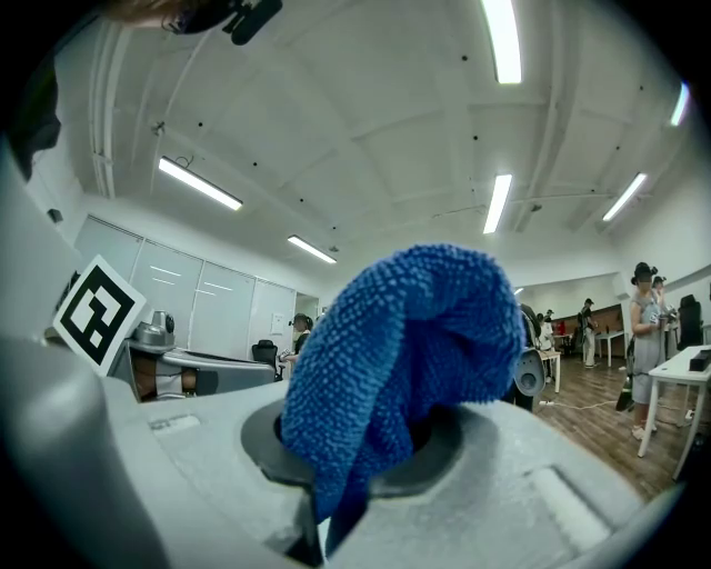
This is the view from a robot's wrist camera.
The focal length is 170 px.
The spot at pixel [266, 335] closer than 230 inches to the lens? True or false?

true

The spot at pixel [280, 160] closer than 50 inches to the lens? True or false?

false

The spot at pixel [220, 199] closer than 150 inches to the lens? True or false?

true

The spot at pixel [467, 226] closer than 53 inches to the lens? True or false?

false

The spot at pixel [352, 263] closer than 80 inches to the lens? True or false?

false

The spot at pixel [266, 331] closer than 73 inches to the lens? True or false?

false

